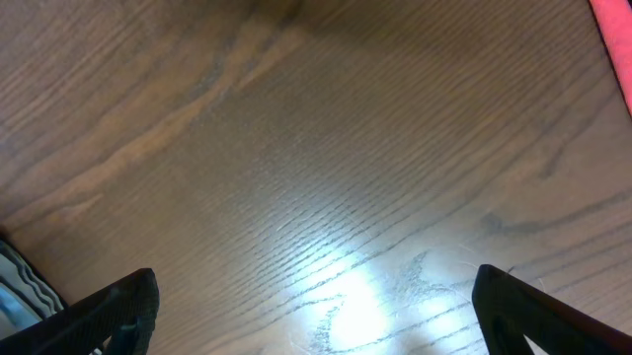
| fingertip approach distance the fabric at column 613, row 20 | 15.8 cm |
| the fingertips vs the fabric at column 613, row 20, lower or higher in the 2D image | Lower |
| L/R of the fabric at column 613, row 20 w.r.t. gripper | Right |
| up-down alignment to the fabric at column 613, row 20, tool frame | 7.7 cm up |
